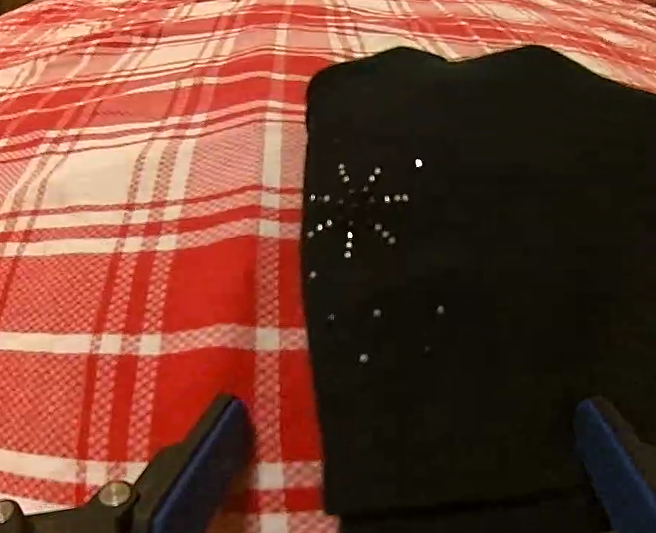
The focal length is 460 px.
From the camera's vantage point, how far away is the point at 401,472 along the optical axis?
0.09 meters

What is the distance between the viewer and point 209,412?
0.333ft

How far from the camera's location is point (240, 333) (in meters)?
0.13

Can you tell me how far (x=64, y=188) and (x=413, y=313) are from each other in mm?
160

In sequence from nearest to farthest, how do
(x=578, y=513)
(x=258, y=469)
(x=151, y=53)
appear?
(x=578, y=513), (x=258, y=469), (x=151, y=53)

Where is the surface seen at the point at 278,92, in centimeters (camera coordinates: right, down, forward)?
(-2.9, -9.2, 22.8)

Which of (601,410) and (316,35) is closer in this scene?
(601,410)

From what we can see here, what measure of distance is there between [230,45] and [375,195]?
237mm

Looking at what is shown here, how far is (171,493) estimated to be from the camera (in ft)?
0.25

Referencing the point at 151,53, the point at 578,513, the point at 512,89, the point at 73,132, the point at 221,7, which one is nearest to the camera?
the point at 578,513

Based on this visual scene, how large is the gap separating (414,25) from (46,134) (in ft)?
1.01

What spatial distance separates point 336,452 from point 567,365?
59mm

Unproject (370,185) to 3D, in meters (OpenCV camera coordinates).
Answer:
(0.012, -0.024, 0.130)

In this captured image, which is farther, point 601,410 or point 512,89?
point 512,89

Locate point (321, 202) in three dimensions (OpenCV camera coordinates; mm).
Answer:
(-2, -19, 133)

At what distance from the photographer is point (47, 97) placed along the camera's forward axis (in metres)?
0.25

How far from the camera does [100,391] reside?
0.12m

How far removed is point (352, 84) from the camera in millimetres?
159

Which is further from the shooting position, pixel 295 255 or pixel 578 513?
pixel 295 255

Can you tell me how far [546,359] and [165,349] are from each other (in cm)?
10.7

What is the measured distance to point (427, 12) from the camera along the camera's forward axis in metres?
0.40

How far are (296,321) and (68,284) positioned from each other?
3.37 inches

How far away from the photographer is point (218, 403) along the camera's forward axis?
10.5 cm
